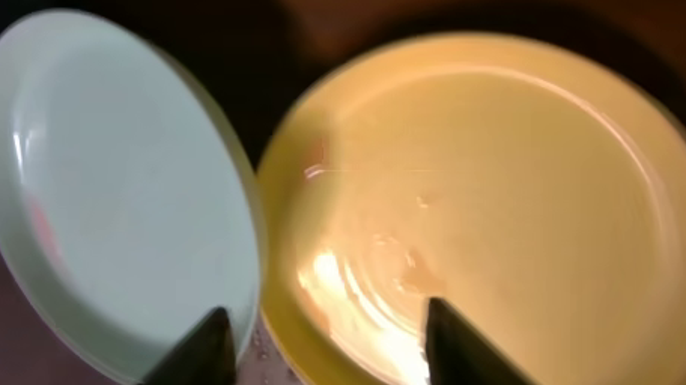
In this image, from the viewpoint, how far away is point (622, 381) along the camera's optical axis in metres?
0.22

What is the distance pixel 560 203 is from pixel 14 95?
0.27 m

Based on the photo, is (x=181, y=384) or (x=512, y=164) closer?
(x=181, y=384)

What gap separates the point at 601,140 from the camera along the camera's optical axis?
0.19 metres

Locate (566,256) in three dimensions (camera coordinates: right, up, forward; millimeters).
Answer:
(93, -26, 210)

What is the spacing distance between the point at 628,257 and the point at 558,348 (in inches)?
1.99

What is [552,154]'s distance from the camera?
19.9 cm

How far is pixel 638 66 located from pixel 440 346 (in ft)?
0.54

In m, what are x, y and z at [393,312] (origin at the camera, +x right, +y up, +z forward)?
(0.024, -0.057, 0.238)

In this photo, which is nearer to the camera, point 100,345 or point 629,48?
point 629,48

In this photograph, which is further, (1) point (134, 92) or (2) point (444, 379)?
(1) point (134, 92)

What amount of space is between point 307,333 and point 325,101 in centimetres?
11.7

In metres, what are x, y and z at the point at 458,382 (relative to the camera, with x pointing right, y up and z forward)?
(0.017, -0.027, 0.073)

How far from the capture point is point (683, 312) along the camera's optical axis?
0.20 meters

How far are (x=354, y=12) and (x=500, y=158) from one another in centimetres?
8.7

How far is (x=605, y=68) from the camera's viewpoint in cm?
17.7

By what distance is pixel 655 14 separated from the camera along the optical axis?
184 mm

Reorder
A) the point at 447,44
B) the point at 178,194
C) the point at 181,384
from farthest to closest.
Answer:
the point at 178,194
the point at 447,44
the point at 181,384

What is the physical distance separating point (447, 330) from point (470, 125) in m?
0.14

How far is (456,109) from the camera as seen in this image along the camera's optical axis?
20.2 cm

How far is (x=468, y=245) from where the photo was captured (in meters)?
0.22

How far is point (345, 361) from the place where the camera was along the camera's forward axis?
24.9 cm

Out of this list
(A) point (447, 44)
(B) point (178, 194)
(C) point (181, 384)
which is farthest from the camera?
(B) point (178, 194)
